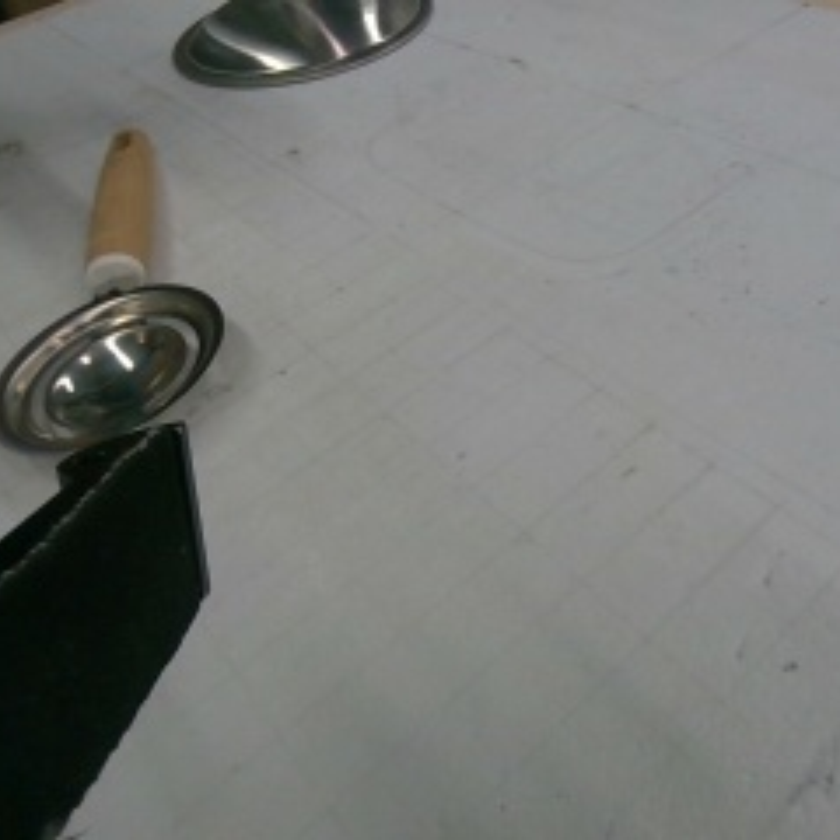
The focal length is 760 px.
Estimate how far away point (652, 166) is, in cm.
28.9
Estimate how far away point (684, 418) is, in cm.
20.4
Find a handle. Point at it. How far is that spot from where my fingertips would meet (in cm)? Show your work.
Where the fingertips would meet: pixel (538, 463), depth ≈ 11.2 cm
Handle: pixel (120, 232), depth ≈ 27.1 cm
Forward = object depth - fingertip depth = 27.1 - 11.2 = 15.9 cm
Right of the fingertips ≈ -13.7 cm
Down from the fingertips ≈ -7.3 cm
Total distance = √(forward² + right² + down²) = √(15.9² + (-13.7)² + (-7.3)²) = 22.2 cm
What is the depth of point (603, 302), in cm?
23.9
